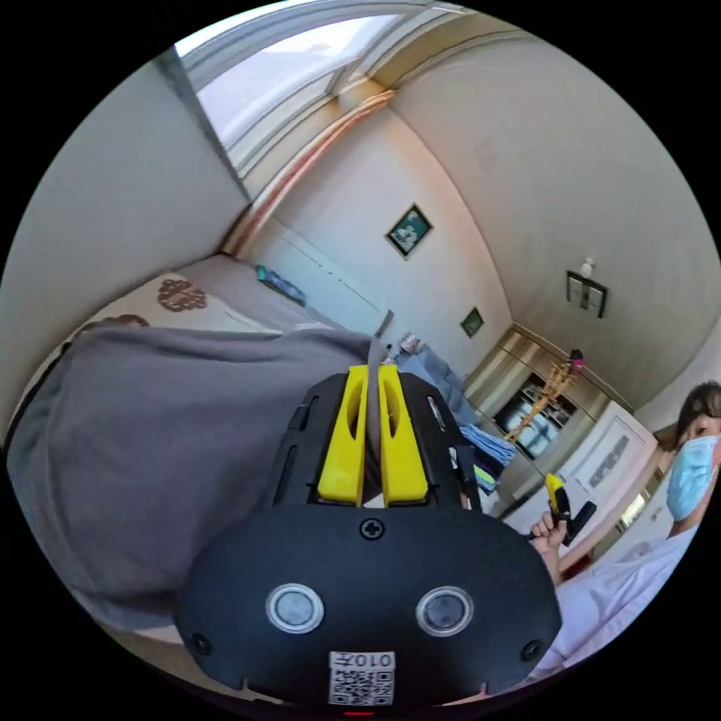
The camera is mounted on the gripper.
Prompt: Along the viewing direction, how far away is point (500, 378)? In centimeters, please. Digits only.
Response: 392.0

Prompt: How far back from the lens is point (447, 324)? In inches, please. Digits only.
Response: 130.8

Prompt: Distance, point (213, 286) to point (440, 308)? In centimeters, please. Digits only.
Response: 300.9

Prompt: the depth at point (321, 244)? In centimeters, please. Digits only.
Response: 207.1

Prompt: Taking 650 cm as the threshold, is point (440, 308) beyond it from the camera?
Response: no

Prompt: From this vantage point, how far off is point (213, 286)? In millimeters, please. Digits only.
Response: 923

